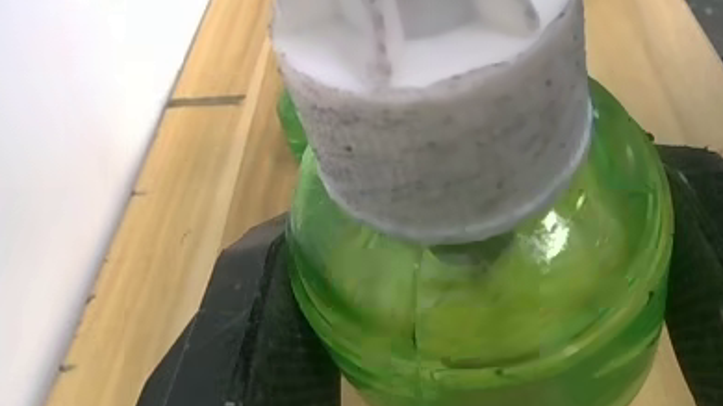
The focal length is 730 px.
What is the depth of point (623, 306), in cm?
7.1
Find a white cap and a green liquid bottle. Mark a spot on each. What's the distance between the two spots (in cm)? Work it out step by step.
White cap: at (431, 28), depth ≈ 5.8 cm
Green liquid bottle: at (501, 349), depth ≈ 6.8 cm
Difference across the image ≈ 2.9 cm
Depth difference = 6.8 − 5.8 = 1.0 cm
Straight-line distance = √(difference across the image² + depth difference²) = √(2.9² + 1.0²) = 3.1 cm
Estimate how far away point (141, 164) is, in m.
0.39
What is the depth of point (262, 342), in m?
0.07
